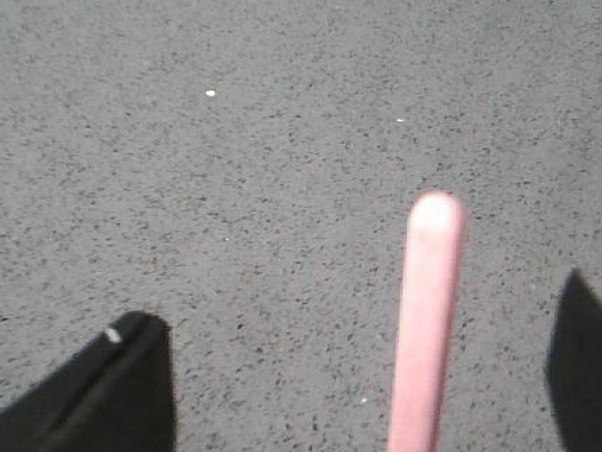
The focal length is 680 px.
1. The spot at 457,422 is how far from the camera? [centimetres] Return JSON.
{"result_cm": 29.2}
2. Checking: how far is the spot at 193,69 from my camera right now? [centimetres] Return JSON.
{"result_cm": 46.2}
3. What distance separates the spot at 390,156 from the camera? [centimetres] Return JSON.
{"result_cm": 39.3}
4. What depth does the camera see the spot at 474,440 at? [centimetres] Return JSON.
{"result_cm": 28.7}
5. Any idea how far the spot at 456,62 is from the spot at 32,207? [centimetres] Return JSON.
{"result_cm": 27.3}
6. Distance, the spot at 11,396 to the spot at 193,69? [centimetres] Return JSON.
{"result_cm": 23.5}
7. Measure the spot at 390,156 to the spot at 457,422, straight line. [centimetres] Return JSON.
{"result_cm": 15.8}
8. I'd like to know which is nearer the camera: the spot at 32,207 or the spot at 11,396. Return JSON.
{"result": "spot at 11,396"}
